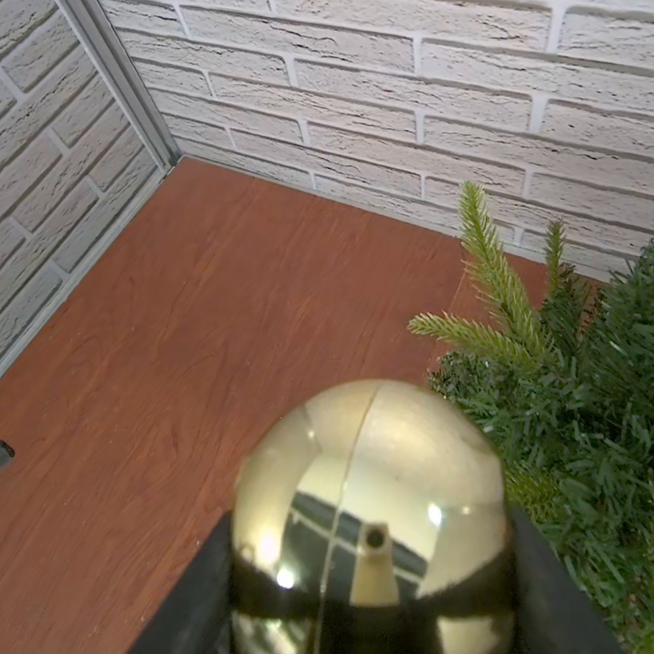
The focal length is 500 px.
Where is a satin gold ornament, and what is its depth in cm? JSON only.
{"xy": [373, 543], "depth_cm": 7.0}
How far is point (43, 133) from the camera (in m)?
0.644
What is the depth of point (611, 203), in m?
0.546
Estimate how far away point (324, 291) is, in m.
0.641
